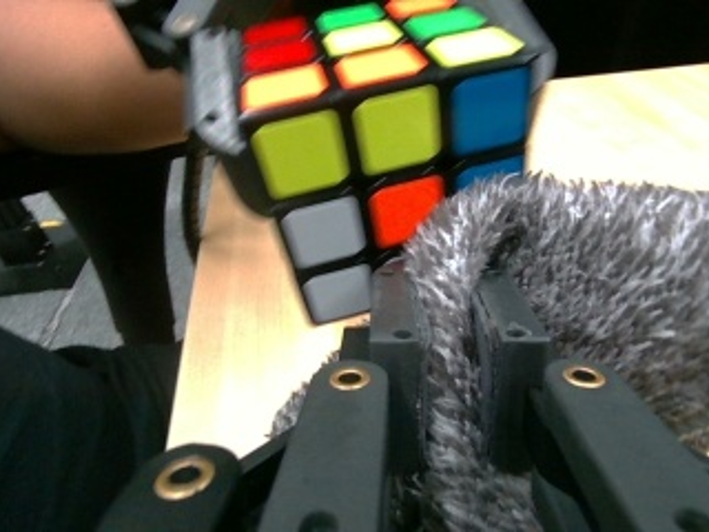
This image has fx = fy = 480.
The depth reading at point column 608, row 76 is 0.519 m.
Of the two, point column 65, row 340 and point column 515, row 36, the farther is point column 65, row 340.
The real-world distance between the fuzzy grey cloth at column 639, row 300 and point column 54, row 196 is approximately 0.462 m.
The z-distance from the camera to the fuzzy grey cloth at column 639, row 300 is 0.083 m.
